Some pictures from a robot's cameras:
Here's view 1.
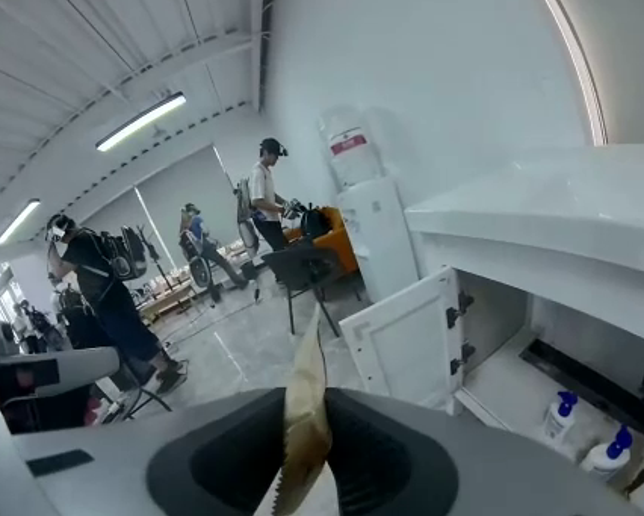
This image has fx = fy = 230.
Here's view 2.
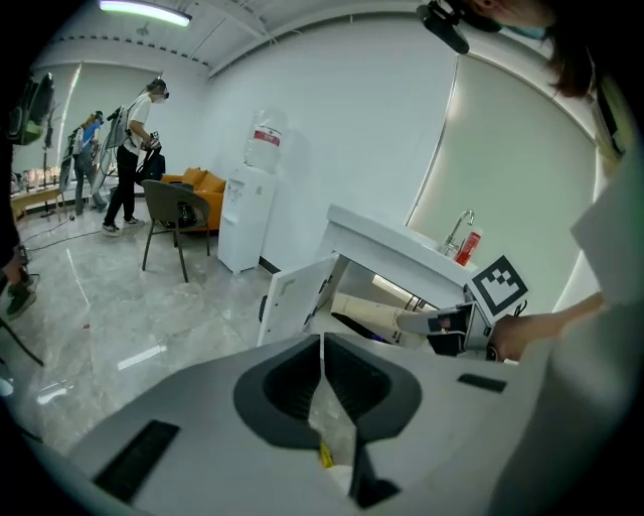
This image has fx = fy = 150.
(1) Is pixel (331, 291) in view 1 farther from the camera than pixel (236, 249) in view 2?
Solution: yep
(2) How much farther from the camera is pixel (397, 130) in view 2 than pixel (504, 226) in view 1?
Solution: 44 centimeters
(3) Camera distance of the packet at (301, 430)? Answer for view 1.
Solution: 8 centimeters
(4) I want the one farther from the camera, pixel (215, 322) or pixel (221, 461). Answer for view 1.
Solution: pixel (215, 322)
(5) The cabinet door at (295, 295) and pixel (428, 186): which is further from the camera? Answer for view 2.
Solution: pixel (428, 186)
